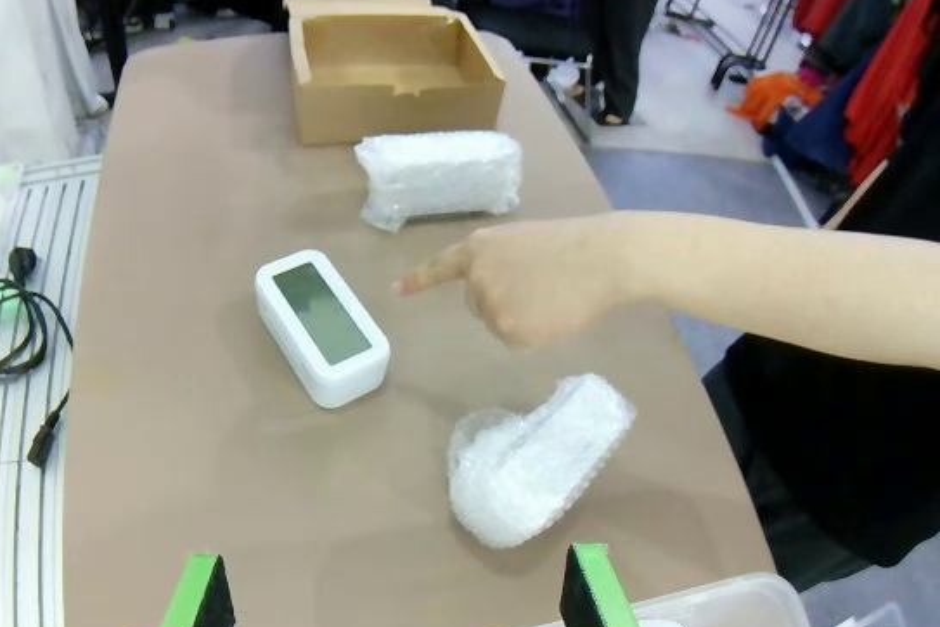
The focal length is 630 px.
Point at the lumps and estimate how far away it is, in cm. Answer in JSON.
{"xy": [437, 179], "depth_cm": 61.1}
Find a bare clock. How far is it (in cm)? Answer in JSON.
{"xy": [324, 324], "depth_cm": 51.8}
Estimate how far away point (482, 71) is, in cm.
72.3
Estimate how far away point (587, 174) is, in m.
0.74
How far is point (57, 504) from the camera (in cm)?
59.1
